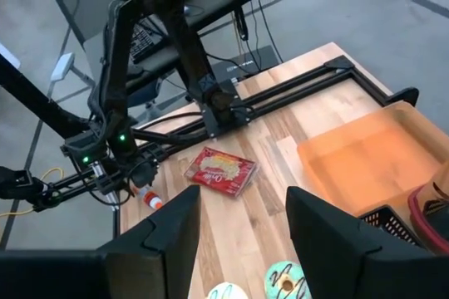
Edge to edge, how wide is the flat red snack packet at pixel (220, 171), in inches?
4.1

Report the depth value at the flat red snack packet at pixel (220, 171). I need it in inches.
26.9

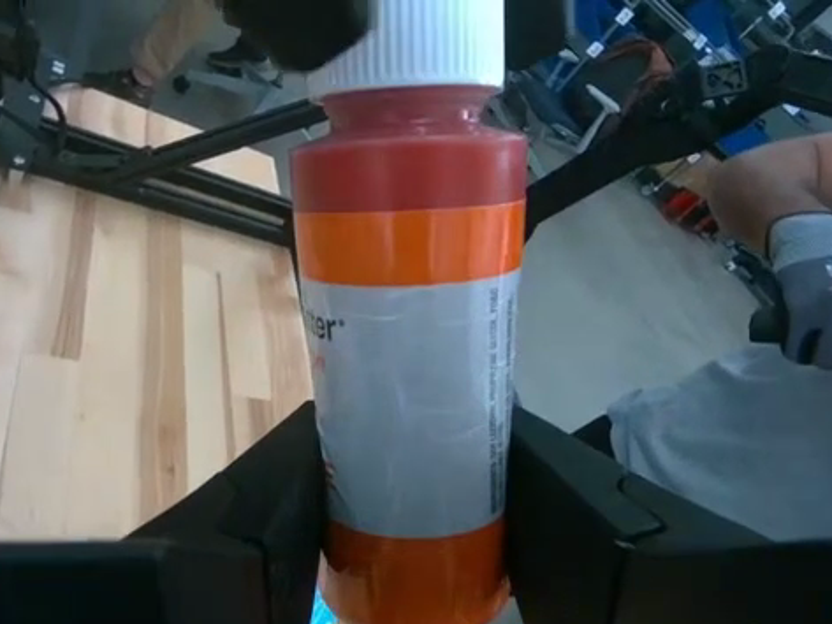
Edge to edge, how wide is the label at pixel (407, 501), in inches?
1.1

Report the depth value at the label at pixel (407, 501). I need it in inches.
3.3

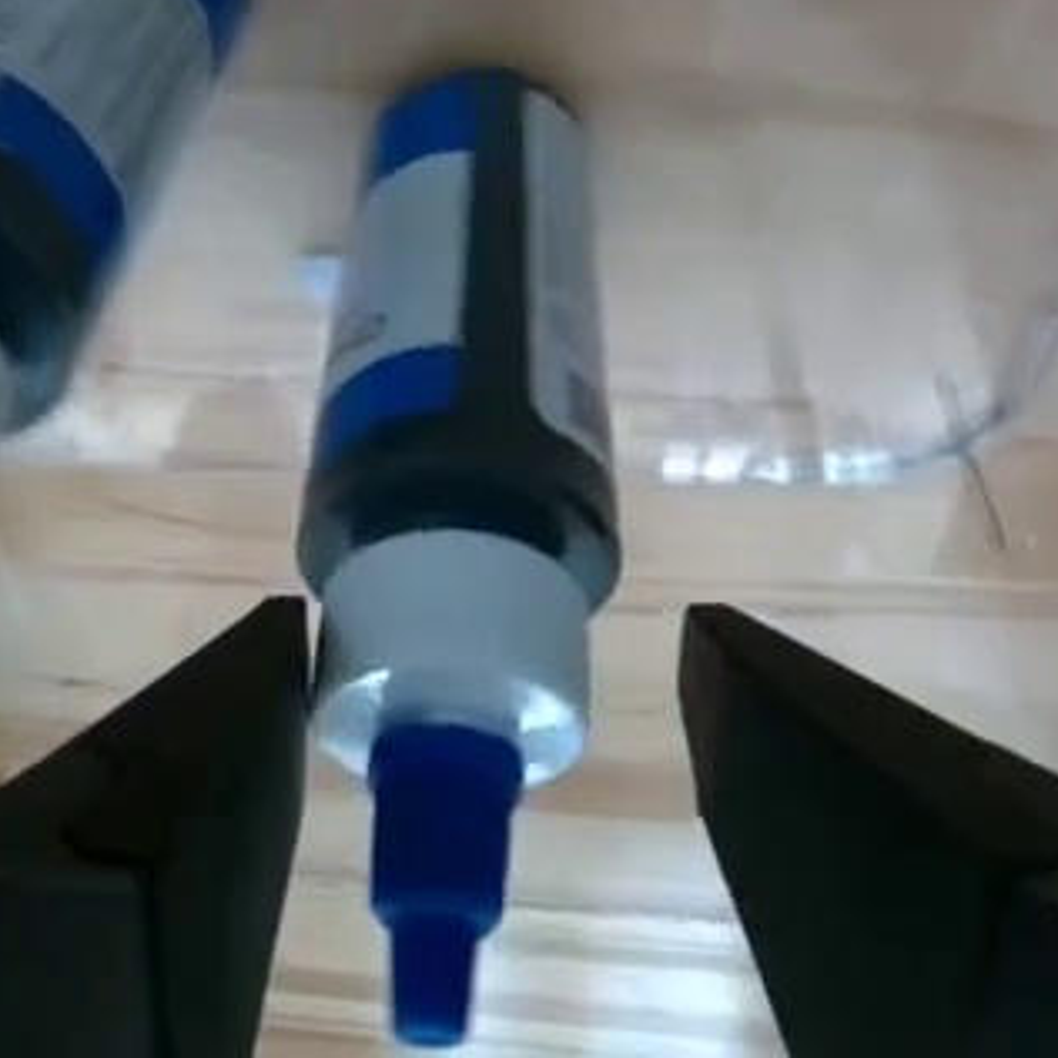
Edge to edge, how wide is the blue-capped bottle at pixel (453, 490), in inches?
1.3

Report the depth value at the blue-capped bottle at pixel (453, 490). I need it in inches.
4.1

